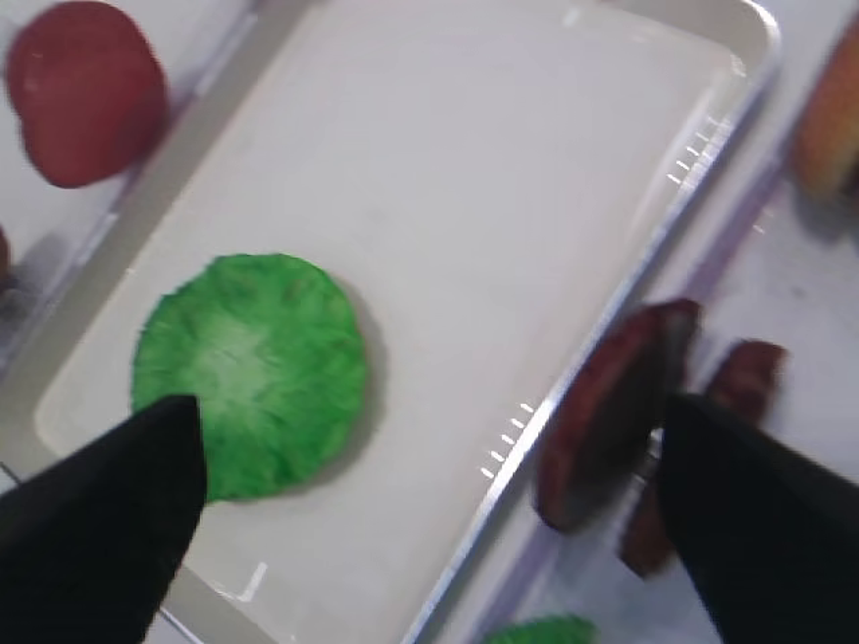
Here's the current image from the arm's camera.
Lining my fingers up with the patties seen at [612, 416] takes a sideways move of 5.8 cm to the right.
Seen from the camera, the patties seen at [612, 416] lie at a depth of 20.9 cm.
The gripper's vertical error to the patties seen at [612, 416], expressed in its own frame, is 4.3 cm down.
